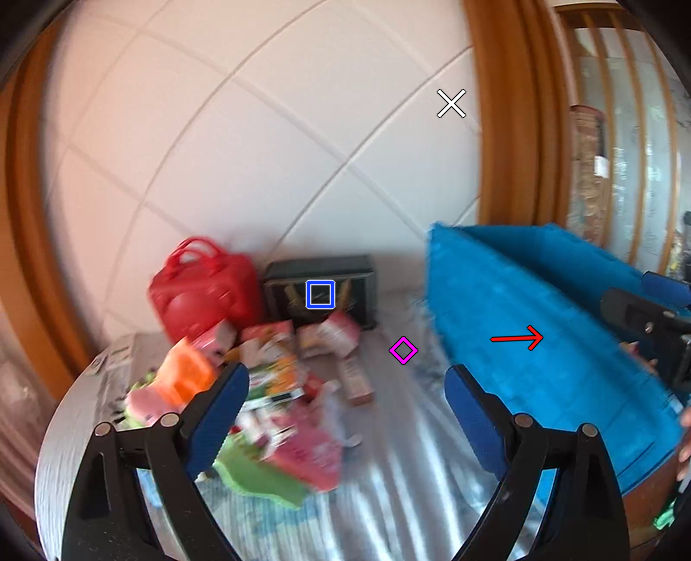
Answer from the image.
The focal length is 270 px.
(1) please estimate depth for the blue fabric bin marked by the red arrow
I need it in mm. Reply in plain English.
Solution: Looking through the camera, the blue fabric bin marked by the red arrow is about 268 millimetres away.
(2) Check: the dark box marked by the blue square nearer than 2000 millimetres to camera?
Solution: yes
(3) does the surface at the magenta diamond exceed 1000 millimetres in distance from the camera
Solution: no
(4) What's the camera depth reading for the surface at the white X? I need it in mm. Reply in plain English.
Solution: The surface at the white X is at a depth of 740 millimetres.
